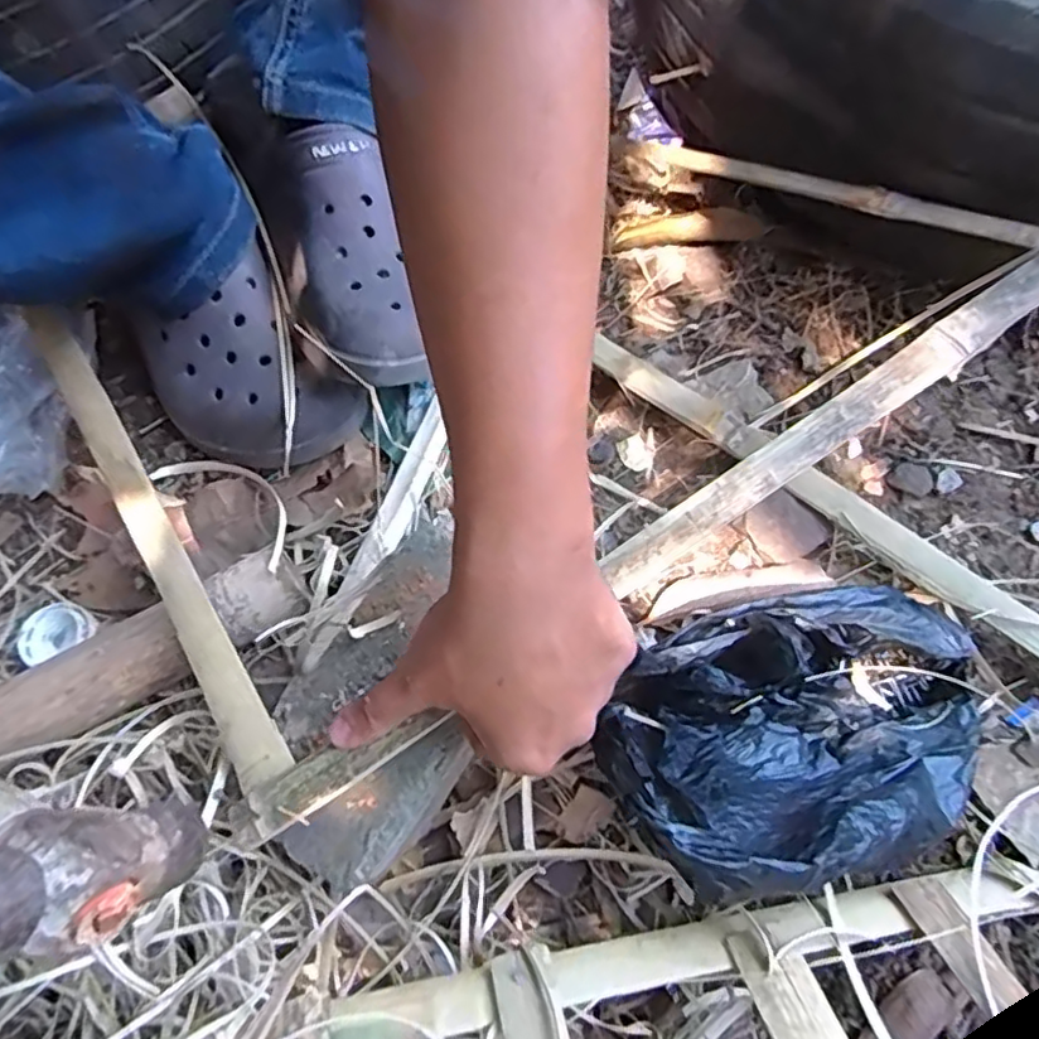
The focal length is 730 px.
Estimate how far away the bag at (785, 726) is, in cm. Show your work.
Edge pixels: (591, 745), (980, 745)
Actual span ≈ 19.2 cm
Span in pixels = 980 − 591 = 389 px
Depth = focal length × actual span / span in pixels = 730 × 19.2 / 389 = 36.0 cm
